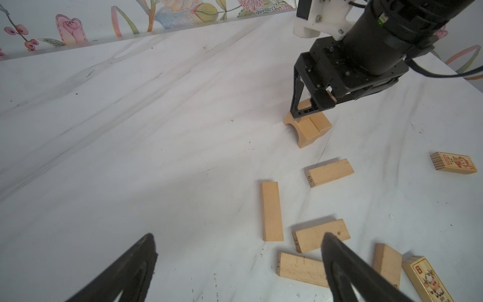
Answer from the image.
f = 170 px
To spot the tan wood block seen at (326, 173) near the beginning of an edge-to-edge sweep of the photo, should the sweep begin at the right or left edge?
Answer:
right
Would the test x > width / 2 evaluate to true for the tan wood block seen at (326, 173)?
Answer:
yes
